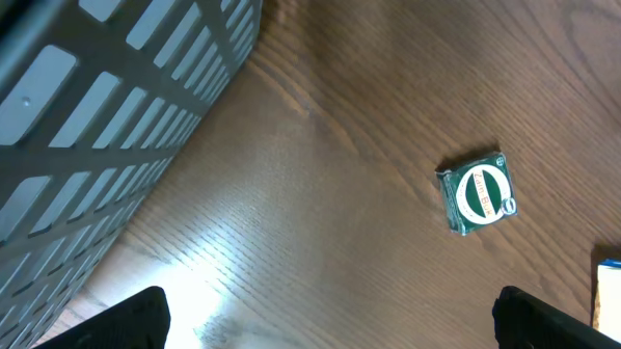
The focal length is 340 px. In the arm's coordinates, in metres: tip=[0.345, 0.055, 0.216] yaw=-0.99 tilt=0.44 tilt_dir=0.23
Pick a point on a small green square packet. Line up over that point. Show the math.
Small green square packet: pixel (479, 194)
Spot straight below the gripper: (288, 212)
Error right in the image ≈ 0.177 m
Error up in the image ≈ 0.020 m
Image right, in the arm's axes = (cos(yaw), sin(yaw)) = (cos(-0.99), sin(-0.99)) = (0.549, -0.836)
Image up, in the arm's axes = (-sin(yaw), cos(yaw)) = (0.836, 0.549)
Move = error right * image right + error up * image up = 0.177 * (0.549, -0.836) + 0.020 * (0.836, 0.549) = (0.114, -0.137) m
Goal = tip + move = (0.345, 0.055) + (0.114, -0.137) = (0.459, -0.082) m
Length of the move = sqrt(0.114^2 + (-0.137)^2) = 0.178 m
Lined up to begin with (within 0.02 m)? 0.178 >= 0.02, so no
